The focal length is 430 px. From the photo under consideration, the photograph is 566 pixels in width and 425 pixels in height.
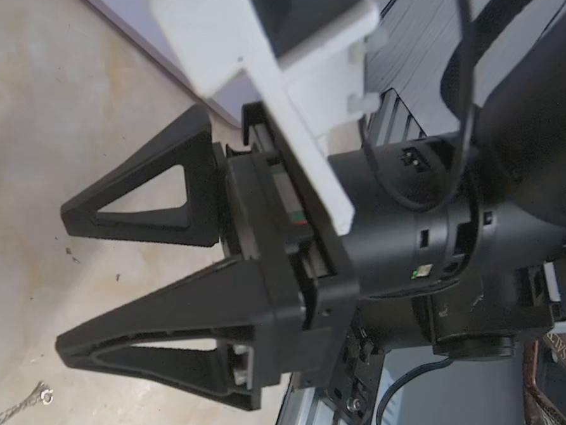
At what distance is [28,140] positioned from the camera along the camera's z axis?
0.239 m

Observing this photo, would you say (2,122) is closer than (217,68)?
No

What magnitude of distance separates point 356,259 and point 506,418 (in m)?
0.601

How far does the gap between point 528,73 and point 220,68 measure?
3.61 inches

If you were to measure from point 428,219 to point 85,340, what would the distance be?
0.125 m

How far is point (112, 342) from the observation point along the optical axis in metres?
0.134

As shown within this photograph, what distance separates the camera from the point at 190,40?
0.095 metres

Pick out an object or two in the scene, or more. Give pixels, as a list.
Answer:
- jewelry chain [1, 420]

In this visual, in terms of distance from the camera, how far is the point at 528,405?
2.226ft

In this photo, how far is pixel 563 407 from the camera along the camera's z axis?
73.6cm

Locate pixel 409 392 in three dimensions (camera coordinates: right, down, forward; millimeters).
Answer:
(128, 181, 483)

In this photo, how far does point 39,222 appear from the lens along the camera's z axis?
0.230 metres

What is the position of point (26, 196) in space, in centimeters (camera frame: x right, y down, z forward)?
(-15.1, -1.1, 22.8)

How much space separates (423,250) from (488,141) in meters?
0.037

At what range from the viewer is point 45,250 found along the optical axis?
227mm

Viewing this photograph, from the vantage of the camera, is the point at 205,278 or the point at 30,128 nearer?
the point at 205,278

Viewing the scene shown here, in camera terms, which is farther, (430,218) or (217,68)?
(430,218)

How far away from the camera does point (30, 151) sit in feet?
0.780
